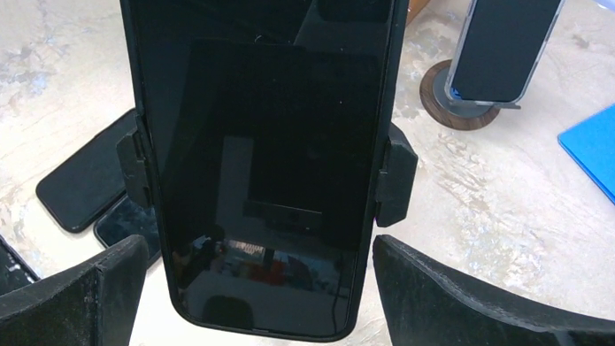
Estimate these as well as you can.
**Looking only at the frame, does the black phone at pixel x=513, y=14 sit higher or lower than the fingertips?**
The black phone at pixel x=513, y=14 is higher in the frame.

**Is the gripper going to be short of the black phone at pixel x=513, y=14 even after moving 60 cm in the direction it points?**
No.

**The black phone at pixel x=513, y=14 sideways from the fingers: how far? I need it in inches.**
It's 8.8 in right.

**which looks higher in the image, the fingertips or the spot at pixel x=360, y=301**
In the image, the fingertips appear higher than the spot at pixel x=360, y=301.

